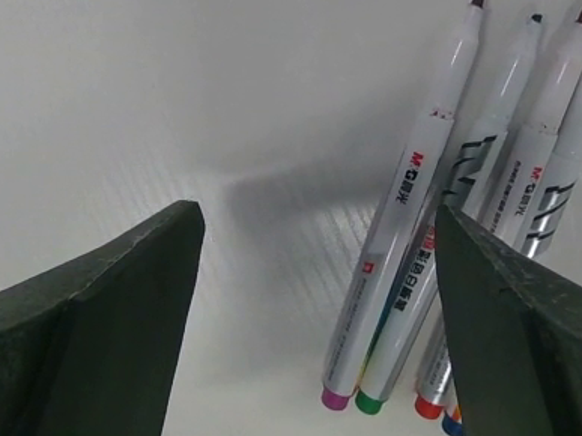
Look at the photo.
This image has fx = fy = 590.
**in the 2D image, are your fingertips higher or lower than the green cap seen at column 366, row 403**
Higher

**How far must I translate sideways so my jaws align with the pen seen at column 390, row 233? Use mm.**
Right: 13 mm

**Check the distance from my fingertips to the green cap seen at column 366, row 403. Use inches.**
Roughly 2.9 in

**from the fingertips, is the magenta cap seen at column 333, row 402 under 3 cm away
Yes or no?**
No

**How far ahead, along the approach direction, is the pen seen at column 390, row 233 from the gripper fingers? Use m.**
Roughly 0.007 m

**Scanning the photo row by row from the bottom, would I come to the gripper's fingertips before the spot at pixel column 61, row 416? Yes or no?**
No

